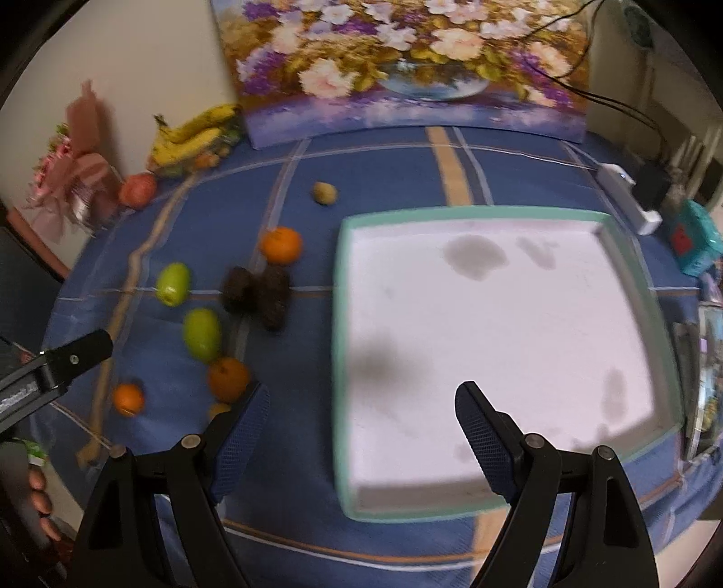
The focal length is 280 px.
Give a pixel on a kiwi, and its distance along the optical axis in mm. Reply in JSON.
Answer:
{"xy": [324, 193], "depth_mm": 274}

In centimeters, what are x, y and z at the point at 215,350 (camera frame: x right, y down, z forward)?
(-12.1, 3.3, 20.8)

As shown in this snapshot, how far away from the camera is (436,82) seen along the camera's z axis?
0.291 metres

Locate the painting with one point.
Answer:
(407,68)

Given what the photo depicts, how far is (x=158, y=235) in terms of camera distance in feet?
1.092

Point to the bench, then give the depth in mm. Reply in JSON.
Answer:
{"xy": [407, 538], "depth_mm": 135}

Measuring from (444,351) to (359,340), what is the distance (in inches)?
2.51

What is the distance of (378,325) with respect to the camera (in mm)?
212

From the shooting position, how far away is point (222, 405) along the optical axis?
0.611 feet

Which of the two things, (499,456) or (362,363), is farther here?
(362,363)

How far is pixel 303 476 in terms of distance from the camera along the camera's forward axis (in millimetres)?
168

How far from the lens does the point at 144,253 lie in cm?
32.0

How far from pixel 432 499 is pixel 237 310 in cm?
21.2

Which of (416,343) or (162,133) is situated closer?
(416,343)

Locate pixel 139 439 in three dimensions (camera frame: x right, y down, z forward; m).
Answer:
(-0.225, 0.131, 0.192)

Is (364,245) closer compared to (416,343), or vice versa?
(416,343)

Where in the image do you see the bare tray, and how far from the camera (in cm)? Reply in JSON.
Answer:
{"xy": [497, 317], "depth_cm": 19.8}

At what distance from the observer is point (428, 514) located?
0.418 ft

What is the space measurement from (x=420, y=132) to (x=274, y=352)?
357 millimetres

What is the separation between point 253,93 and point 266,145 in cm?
10.1

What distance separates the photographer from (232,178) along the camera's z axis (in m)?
0.358
